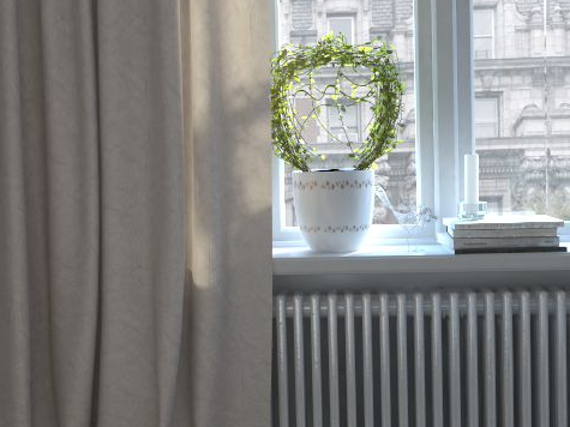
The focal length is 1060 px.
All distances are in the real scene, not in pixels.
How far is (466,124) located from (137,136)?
35.2 inches

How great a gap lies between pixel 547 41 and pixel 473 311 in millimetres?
769

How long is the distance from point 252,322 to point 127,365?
1.07 ft

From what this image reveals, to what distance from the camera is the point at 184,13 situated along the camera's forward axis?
2622mm

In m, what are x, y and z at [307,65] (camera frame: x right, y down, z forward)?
(0.06, -0.38, 2.72)

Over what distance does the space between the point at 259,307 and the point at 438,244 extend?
550 millimetres

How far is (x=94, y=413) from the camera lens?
105 inches

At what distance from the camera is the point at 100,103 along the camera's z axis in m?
2.57

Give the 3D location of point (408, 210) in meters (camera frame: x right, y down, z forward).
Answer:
(0.34, -0.01, 2.92)

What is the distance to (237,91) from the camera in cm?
260

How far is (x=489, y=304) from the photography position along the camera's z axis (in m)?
2.66

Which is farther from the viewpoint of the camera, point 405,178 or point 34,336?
point 405,178

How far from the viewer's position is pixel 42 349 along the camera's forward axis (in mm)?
2663

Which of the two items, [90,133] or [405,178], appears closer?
[90,133]

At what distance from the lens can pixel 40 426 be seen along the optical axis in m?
2.65

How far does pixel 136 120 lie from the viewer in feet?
8.49

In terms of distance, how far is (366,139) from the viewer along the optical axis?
2.78 m

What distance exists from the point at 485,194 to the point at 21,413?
4.41 ft

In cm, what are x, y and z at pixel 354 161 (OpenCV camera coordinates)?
(19, -14, 292)

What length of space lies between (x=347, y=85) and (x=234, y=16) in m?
0.46

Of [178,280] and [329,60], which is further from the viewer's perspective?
[329,60]
